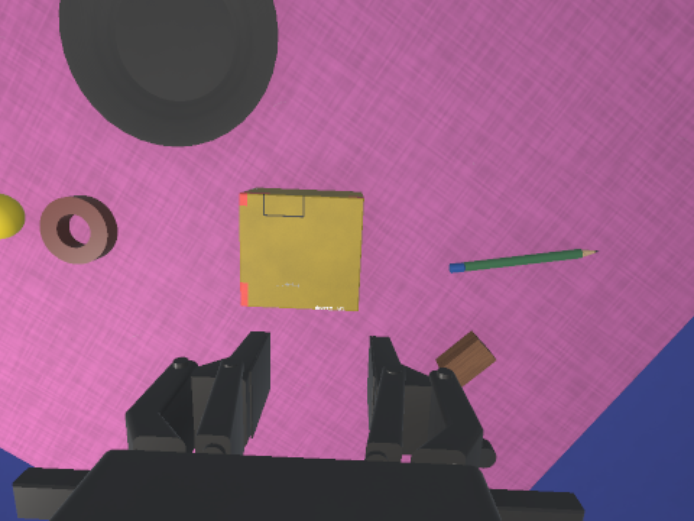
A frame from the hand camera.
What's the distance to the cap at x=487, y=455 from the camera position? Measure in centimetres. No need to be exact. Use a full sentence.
The cap at x=487, y=455 has a depth from the camera of 46 centimetres.
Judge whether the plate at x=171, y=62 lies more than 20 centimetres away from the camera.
yep
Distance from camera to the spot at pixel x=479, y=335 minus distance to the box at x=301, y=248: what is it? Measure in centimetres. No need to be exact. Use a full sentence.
From the camera, the spot at pixel x=479, y=335 is more distant than the box at x=301, y=248 by 9 centimetres.
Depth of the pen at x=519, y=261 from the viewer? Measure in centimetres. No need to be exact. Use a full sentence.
Relative to the camera, the pen at x=519, y=261 sits at a depth of 42 centimetres.
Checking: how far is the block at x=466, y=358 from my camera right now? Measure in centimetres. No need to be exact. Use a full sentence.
The block at x=466, y=358 sits 43 centimetres from the camera.
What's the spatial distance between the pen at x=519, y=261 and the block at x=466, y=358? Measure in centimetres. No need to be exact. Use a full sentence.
The 3D distance between the pen at x=519, y=261 and the block at x=466, y=358 comes to 11 centimetres.
